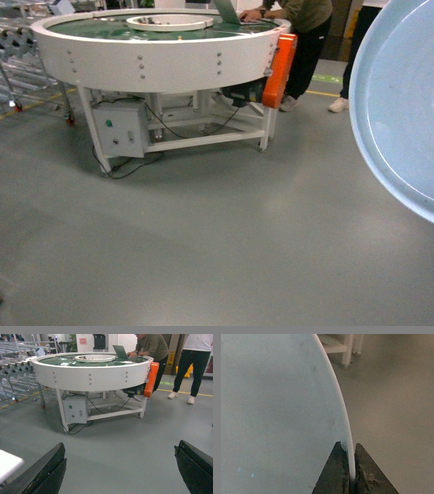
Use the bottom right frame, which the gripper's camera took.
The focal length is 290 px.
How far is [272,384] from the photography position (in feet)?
0.370

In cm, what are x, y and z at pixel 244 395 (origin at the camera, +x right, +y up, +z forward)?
(-3.5, 0.8, 11.9)

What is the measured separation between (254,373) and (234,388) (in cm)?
1.2

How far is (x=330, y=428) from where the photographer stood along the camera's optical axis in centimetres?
9.9

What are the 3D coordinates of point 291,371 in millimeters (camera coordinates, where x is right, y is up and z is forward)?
(-14, 16, 106)

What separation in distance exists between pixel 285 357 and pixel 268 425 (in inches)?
1.15

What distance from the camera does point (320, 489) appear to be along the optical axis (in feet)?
0.253

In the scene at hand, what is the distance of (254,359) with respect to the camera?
0.374 ft

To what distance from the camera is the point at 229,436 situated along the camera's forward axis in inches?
4.87

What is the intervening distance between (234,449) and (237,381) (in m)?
0.029

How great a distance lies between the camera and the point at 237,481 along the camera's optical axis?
0.125 metres

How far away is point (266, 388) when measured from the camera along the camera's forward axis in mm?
114

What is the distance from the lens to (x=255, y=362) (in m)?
0.114

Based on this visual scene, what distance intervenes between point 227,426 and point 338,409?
0.179 feet

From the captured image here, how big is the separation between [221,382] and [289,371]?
0.035 m

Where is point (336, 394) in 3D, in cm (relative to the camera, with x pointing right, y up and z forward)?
(0.3, 0.6, 9.4)

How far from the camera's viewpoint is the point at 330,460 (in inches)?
3.45
